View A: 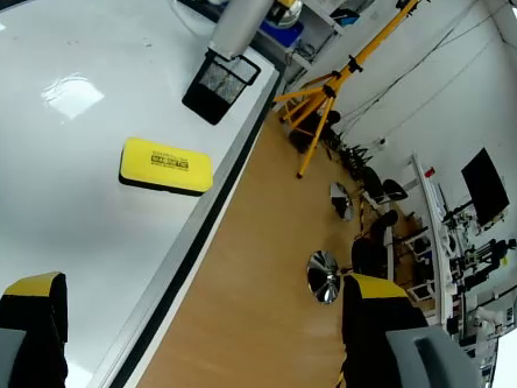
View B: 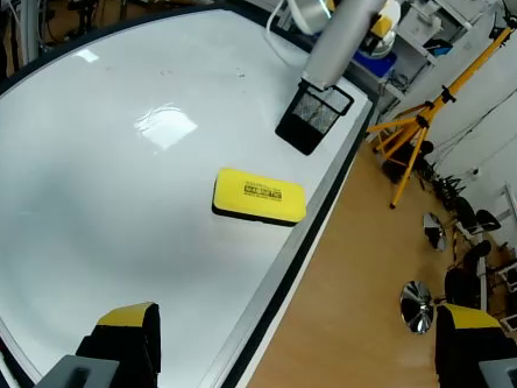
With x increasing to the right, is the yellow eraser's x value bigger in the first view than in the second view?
no
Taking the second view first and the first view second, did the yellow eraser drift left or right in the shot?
left
